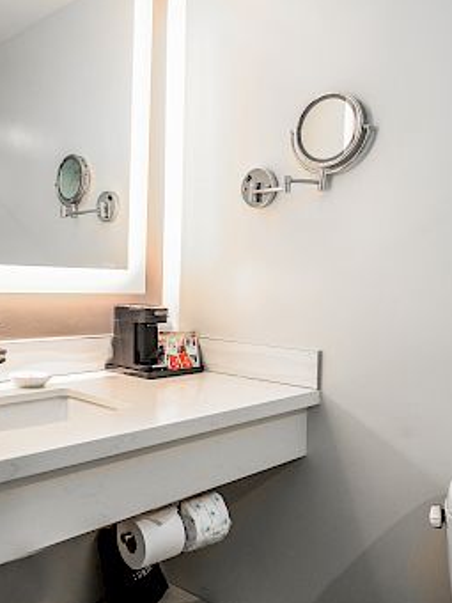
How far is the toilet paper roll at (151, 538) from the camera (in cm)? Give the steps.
Endpoints: (118, 550), (185, 527)
Actual span ≈ 16.0 cm
Span in the image = √((185 - 118)² + (550 - 527)²) = 71 px
Focal length ≈ 610 px
Depth = focal length · actual span / span in the image = 610 · 16.0 / 71 = 137.5 cm
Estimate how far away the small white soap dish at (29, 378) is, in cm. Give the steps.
Endpoints: (12, 379), (50, 379)
Actual span ≈ 9.5 cm
Span in the image = 50 - 12 = 38 px
Depth = focal length · actual span / span in the image = 610 · 9.5 / 38 = 152.5 cm
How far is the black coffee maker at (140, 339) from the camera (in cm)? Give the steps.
Endpoints: (142, 304), (133, 374)
Actual span ≈ 20.2 cm
Span in the image = √((142 - 133)² + (374 - 304)²) = 71 px
Depth = focal length · actual span / span in the image = 610 · 20.2 / 71 = 173.5 cm
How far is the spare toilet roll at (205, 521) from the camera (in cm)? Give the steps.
Endpoints: (183, 528), (230, 515)
Actual span ≈ 11.4 cm
Span in the image = √((230 - 183)² + (528 - 515)²) = 49 px
Depth = focal length · actual span / span in the image = 610 · 11.4 / 49 = 141.9 cm
